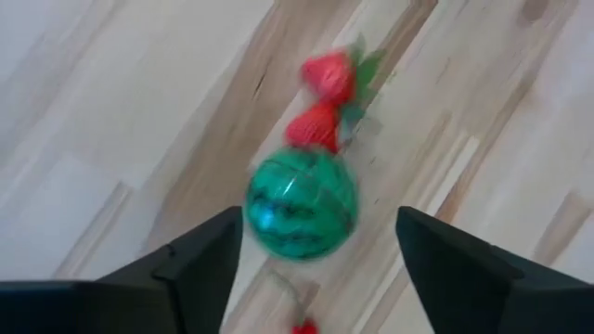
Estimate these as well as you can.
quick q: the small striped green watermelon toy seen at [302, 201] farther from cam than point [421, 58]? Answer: no
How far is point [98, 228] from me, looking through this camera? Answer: 17.5 cm
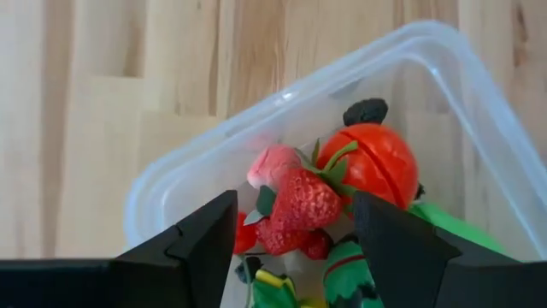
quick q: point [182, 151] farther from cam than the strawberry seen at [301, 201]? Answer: yes
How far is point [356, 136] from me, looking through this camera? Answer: 13.6 cm
